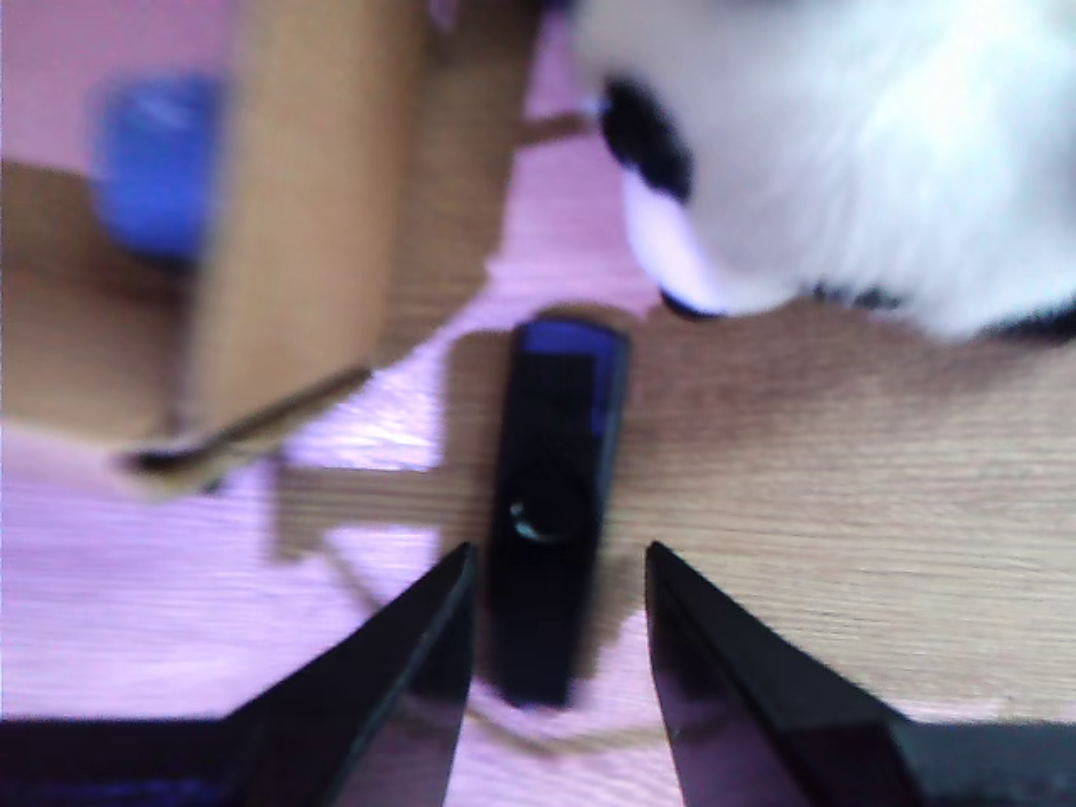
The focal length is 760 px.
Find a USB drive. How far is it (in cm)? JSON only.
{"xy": [552, 505], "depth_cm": 13.1}
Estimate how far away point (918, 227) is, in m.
0.086
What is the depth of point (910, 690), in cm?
14.2
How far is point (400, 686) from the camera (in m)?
0.086
